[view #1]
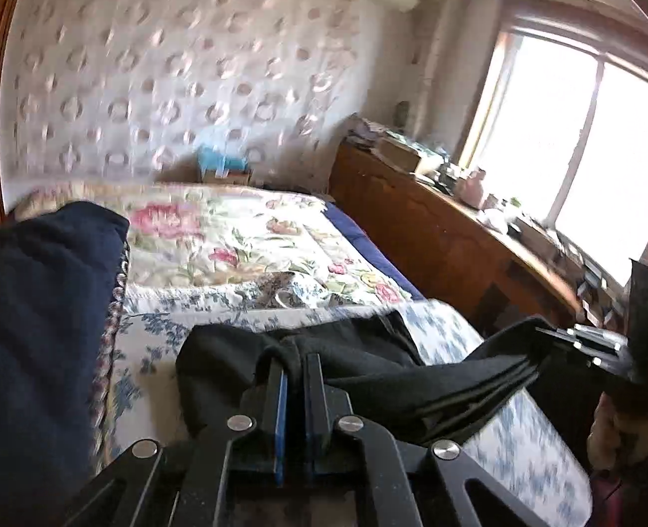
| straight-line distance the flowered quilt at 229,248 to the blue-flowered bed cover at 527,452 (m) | 0.91 |
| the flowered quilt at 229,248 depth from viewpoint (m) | 0.93 |
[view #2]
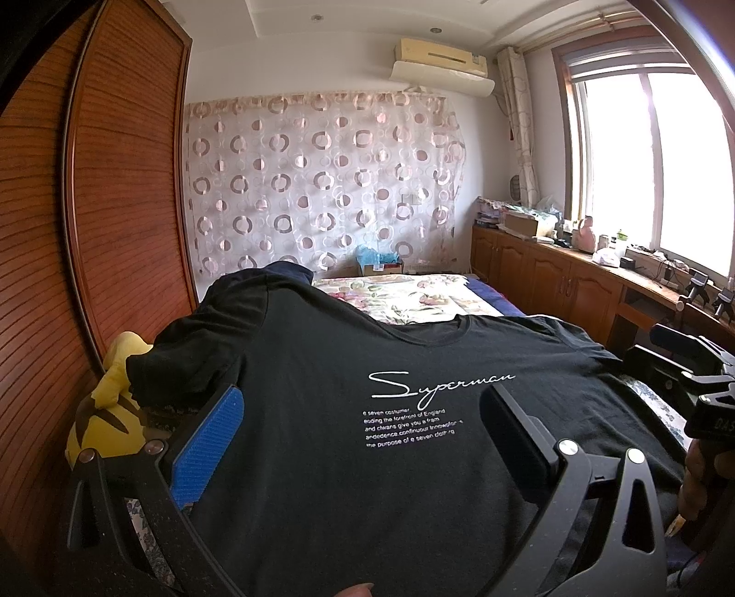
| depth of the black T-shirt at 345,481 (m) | 0.20 |
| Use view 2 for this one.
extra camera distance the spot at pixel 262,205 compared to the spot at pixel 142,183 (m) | 1.17 |
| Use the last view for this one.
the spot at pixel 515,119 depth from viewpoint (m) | 1.63 |
